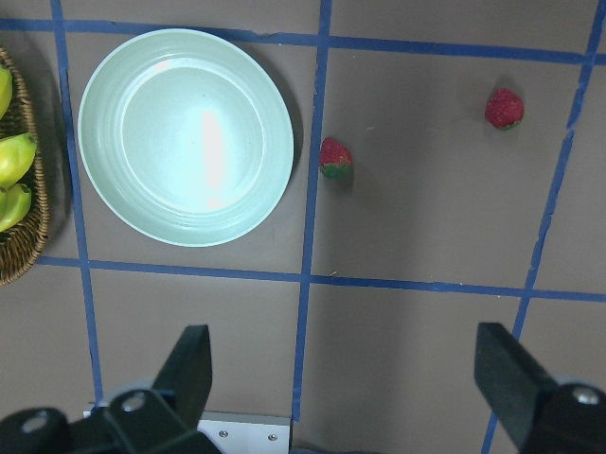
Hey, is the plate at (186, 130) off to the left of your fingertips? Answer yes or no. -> yes
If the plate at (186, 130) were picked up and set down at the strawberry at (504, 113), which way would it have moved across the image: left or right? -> right
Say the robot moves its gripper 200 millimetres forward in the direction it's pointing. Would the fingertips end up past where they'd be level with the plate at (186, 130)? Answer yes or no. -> no
